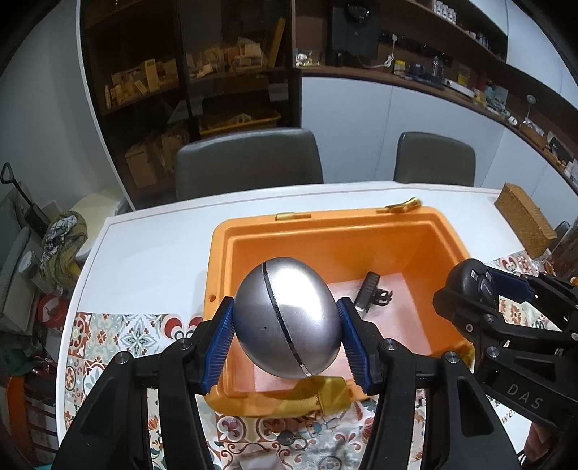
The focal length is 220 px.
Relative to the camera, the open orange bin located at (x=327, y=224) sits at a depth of 24.9 cm.
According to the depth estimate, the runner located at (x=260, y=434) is 20.7 cm from the camera.
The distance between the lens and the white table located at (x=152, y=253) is 40.3 cm.
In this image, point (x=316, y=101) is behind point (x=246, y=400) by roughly 56.2 cm.
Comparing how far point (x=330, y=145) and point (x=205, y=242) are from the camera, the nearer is point (x=205, y=242).
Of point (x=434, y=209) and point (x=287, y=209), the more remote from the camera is point (x=287, y=209).
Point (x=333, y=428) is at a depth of 20.6 cm.
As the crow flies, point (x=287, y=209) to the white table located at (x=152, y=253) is 30.4 cm.
